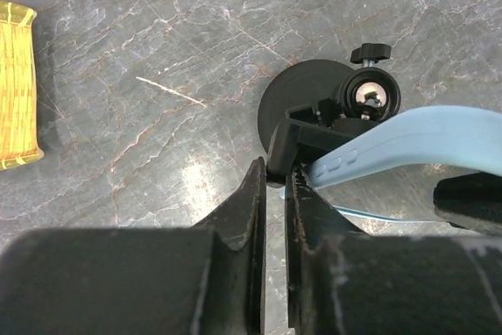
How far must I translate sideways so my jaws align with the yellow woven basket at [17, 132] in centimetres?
21.7 centimetres left
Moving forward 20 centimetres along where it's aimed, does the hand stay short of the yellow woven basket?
No
